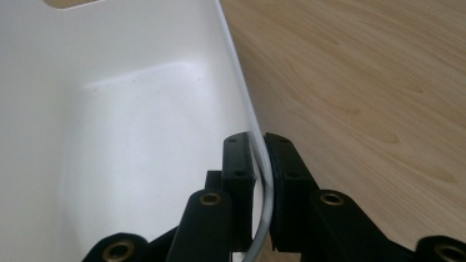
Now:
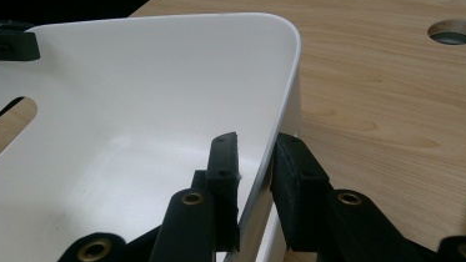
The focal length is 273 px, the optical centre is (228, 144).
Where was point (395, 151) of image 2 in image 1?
[407, 174]
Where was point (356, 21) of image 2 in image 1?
[420, 13]
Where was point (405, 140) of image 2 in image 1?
[422, 165]
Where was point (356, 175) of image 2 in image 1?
[358, 186]
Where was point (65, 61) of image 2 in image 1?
out of view
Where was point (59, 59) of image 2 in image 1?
out of view
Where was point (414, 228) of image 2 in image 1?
hidden
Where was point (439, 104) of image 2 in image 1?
out of view
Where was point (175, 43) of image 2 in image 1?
out of view
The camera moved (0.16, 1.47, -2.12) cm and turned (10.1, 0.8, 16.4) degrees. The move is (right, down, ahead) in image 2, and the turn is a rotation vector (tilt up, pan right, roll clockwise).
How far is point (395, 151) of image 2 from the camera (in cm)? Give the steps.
Match in image 1: (407, 174)
Lens distortion: small
Without the rotation = (407, 174) rotated by (-10.1, -0.8, -16.4) degrees = (413, 170)
Shift in y = 170 - 151 = 19 px
Pixels from centre = 170 - 144 = 26 px
Depth = (focal length * move down - pixels from centre * move ahead) / shift = (273 * 1.47 - 26 * (-2.12)) / 19 = (401.31 - (-55.12)) / 19 = 456.43 / 19 = 24.0 cm
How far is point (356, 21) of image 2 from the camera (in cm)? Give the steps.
Match in image 1: (420, 13)
Lens distortion: small
Without the rotation = (420, 13) rotated by (-10.1, -0.8, -16.4) degrees = (365, 26)
Shift in x = 365 - 356 = 9 px, too small to triangulate
Depth ≈ 36.4 cm
